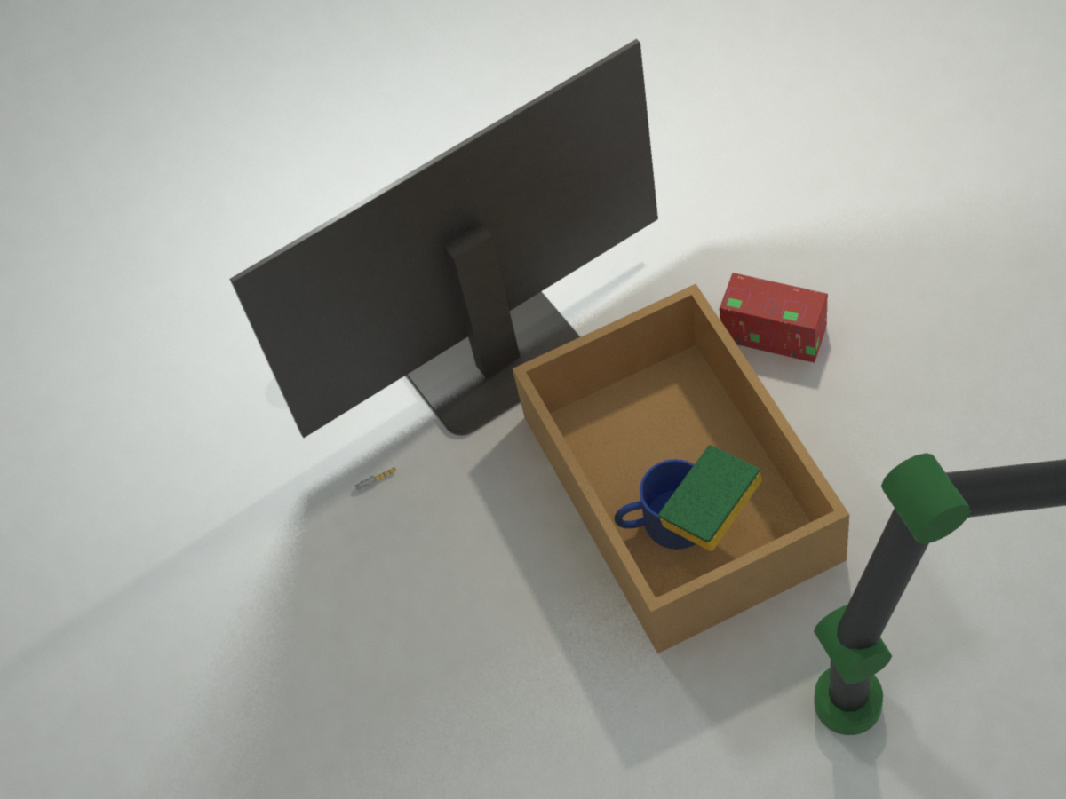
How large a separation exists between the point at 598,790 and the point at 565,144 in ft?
2.516

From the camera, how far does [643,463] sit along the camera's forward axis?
7.447 feet

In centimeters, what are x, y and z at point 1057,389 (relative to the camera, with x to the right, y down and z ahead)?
(66.7, -1.3, 225.7)

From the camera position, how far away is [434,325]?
2253mm

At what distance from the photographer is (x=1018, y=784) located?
1.998 m

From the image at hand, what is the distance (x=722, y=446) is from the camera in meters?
2.269

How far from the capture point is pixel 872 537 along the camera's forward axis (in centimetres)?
218.0

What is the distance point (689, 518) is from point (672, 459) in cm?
10.6

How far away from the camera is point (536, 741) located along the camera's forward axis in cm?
209.4

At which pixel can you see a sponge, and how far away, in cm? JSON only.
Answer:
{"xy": [710, 497], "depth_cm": 210.6}

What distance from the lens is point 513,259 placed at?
2.251 meters

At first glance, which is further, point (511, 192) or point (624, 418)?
point (624, 418)

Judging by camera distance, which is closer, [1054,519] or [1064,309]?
[1054,519]

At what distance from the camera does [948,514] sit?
167.3cm

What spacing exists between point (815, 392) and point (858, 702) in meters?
0.454

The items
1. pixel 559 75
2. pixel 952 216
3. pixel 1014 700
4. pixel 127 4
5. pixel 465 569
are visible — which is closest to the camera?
pixel 1014 700

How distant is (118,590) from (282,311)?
0.472m

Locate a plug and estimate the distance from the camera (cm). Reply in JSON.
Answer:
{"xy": [373, 479], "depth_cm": 229.6}

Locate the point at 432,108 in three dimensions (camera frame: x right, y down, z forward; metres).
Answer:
(-0.149, -0.431, 2.632)
